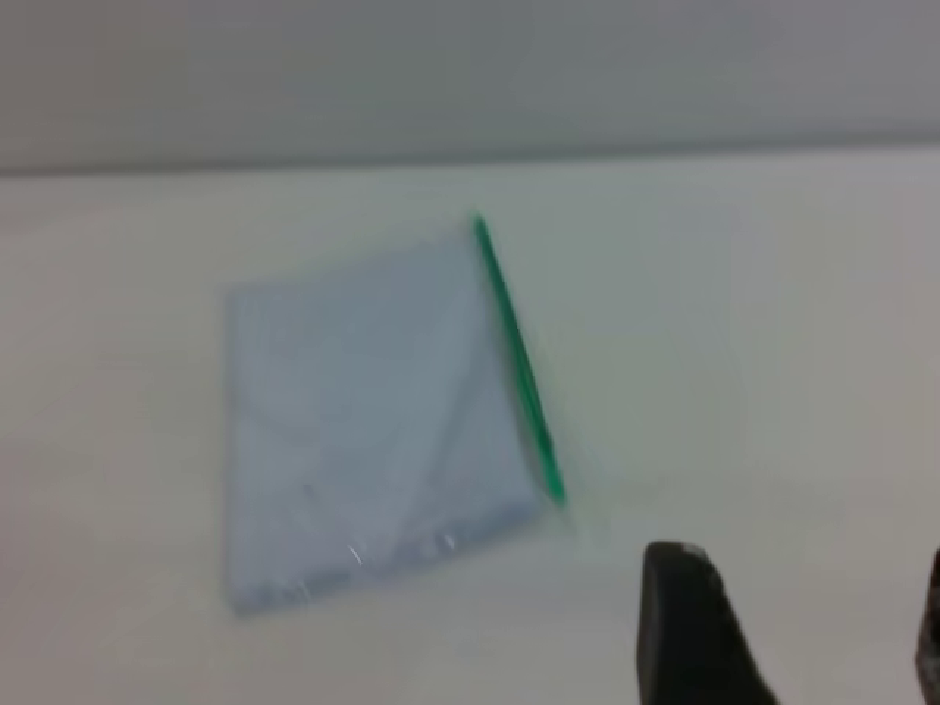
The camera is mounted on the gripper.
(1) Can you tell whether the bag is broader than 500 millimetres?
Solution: No.
